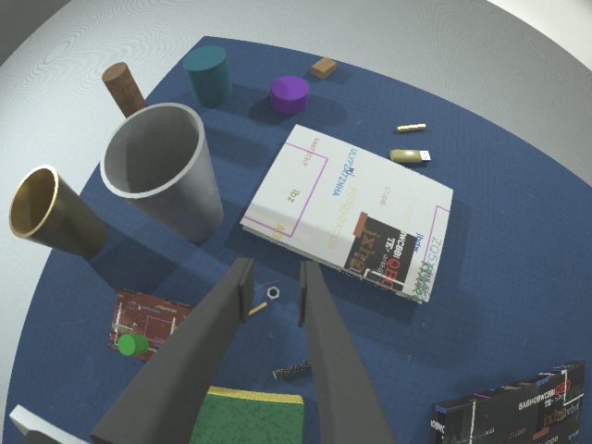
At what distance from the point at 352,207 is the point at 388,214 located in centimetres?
3.4

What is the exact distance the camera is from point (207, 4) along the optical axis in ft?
6.30

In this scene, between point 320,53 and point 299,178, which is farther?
point 320,53

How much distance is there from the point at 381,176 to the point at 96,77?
2.29m

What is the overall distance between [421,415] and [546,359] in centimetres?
17.4

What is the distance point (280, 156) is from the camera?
268mm

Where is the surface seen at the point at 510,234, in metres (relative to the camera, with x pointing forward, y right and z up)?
(0.262, 0.245, -0.014)

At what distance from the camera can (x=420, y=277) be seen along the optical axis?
0.752ft

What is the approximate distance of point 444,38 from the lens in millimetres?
1848

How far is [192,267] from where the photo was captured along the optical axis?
0.24 m

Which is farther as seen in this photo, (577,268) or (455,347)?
(577,268)

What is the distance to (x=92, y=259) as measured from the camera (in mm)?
239

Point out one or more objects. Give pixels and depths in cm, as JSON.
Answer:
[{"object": "bolt", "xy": [291, 369], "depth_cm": 20.5}, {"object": "nut", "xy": [270, 289], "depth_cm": 23.3}, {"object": "sponge", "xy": [249, 418], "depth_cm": 16.8}, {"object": "book", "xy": [353, 213], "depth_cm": 24.9}, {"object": "box", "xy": [146, 319], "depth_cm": 19.6}, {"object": "cup", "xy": [156, 161], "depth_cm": 20.6}]

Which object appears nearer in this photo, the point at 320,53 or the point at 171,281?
the point at 171,281

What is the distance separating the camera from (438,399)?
0.662ft

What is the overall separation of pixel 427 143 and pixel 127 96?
0.34 meters

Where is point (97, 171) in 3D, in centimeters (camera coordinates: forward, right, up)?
(27.6, -23.3, 5.9)

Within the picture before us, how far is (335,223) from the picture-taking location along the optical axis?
0.804 feet
